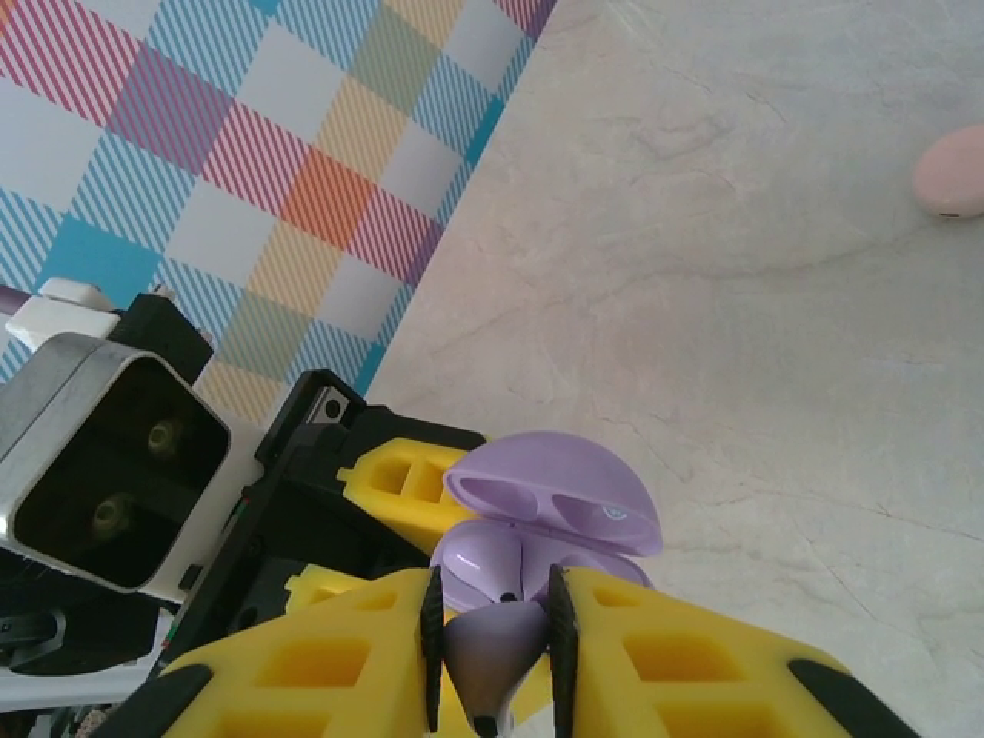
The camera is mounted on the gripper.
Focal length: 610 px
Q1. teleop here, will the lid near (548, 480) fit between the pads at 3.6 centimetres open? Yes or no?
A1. Yes.

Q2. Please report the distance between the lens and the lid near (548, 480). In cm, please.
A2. Around 11.8 centimetres.

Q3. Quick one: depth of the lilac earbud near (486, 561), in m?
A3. Around 0.121 metres.

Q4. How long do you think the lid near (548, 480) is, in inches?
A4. Around 1.6 inches.

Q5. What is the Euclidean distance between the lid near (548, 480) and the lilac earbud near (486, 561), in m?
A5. Around 0.021 metres.

